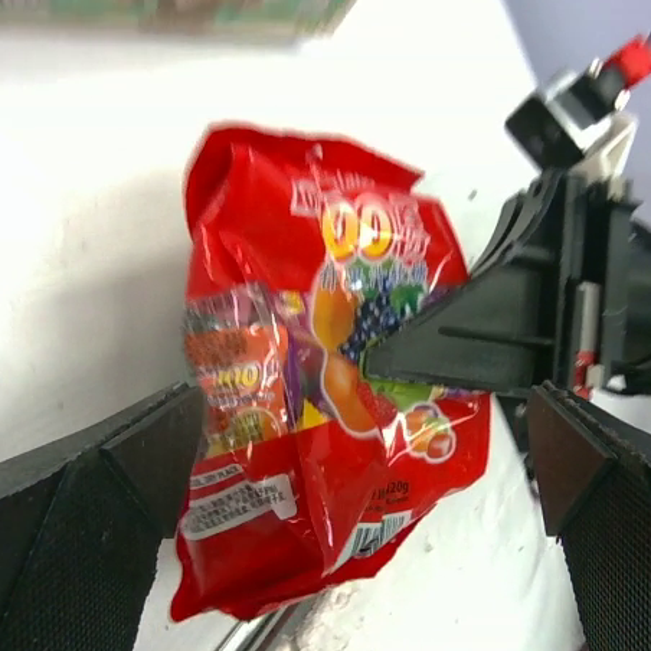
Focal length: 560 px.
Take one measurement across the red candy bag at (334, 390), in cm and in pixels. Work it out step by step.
Real size ≈ 17.6 cm
Edges: (328, 586), (343, 140)
Size in the image = √((343 - 328)² + (586 - 140)²) = 446 px
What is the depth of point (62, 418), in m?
0.21
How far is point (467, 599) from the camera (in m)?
0.36
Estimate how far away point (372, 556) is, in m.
0.21
